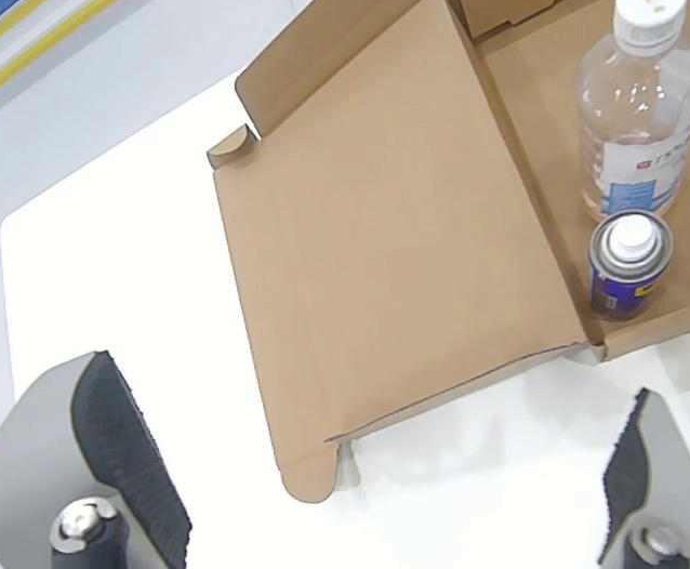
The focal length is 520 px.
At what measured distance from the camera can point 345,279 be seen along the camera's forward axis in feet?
1.43

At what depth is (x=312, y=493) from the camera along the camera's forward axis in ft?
1.26

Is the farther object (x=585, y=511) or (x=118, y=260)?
(x=118, y=260)

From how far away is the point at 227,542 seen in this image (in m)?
0.44

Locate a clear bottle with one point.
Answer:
(640, 114)

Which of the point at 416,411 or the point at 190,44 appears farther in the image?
the point at 190,44

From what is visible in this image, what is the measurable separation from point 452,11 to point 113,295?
42.9 centimetres

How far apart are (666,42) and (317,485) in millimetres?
348

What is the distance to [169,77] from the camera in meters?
1.93

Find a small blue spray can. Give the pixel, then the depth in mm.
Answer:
[631,266], 276 mm

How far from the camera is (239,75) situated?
0.49m

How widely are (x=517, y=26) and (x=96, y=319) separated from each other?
50.1 cm

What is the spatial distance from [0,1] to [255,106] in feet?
8.08

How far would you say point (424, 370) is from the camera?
0.37 meters

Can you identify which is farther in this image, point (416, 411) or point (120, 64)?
point (120, 64)

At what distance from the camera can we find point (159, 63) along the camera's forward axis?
6.466 feet

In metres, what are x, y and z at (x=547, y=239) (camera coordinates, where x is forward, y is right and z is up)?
(0.335, 0.132, 0.030)

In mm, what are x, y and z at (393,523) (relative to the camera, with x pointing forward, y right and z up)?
(384, 36, -187)

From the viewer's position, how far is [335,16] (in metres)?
0.45
